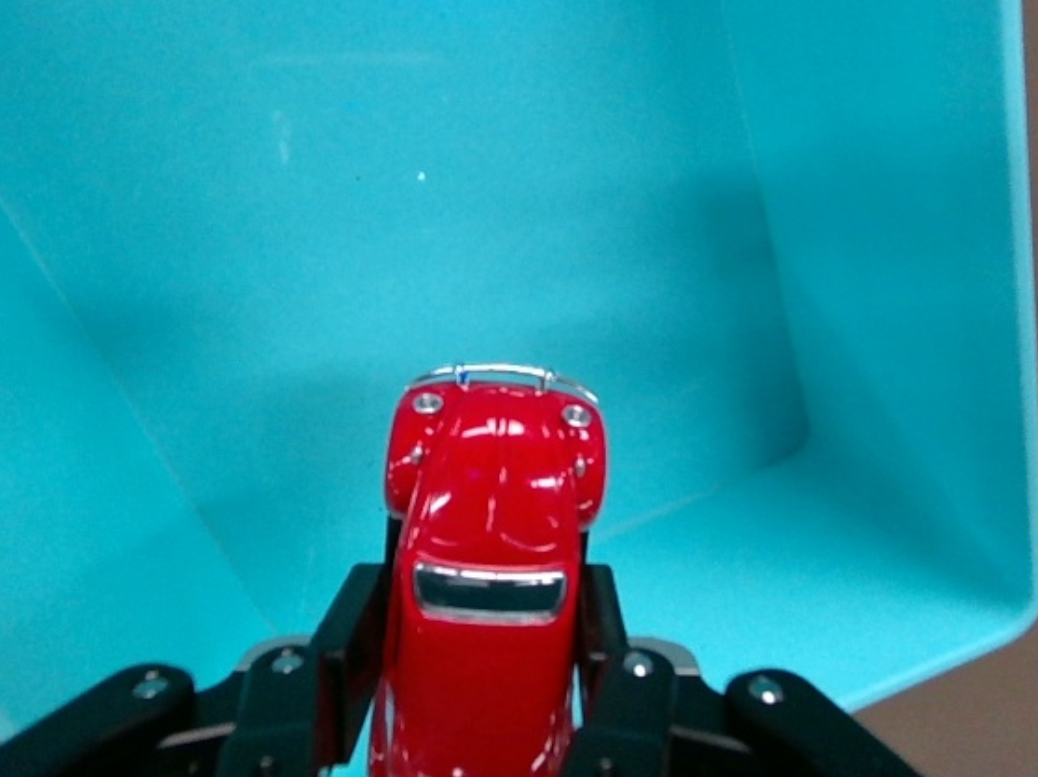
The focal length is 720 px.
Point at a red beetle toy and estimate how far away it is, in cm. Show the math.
Location: (492, 593)
Edges: (392, 572), (576, 584)
Size in the image = sqrt((576 - 392)^2 + (584 - 572)^2) = 184 px
Real size ≈ 3.4 cm
Distance from the camera = focal length * real size / size in the image = 720 * 3.4 / 184 = 13.3 cm
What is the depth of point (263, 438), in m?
0.224
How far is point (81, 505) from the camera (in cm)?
18.3
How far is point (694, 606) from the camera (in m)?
0.238
